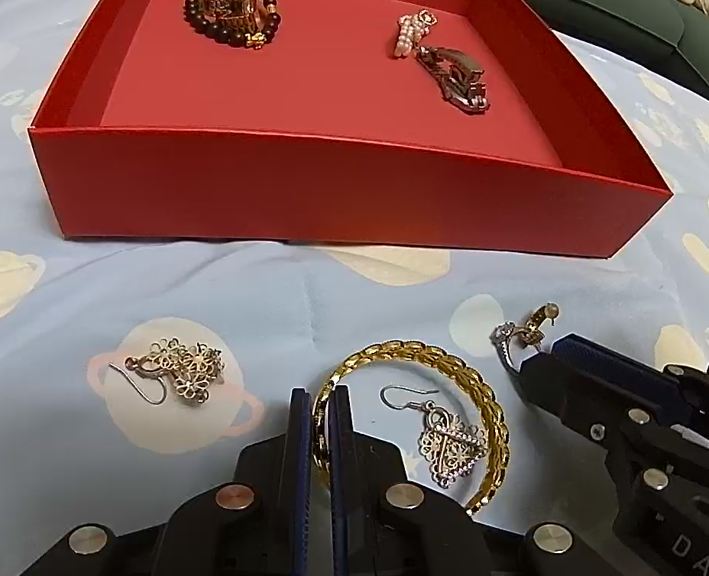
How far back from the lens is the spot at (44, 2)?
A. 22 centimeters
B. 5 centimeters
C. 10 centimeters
A.
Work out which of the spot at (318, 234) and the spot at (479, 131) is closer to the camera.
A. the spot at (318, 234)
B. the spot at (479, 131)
A.
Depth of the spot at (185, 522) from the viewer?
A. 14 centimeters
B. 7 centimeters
B.
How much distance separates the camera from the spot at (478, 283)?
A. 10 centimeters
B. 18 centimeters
B.
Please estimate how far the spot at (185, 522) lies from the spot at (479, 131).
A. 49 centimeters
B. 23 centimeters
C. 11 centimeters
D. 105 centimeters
B.
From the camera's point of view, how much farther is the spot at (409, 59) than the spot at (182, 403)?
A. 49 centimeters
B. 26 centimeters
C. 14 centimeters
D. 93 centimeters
C.
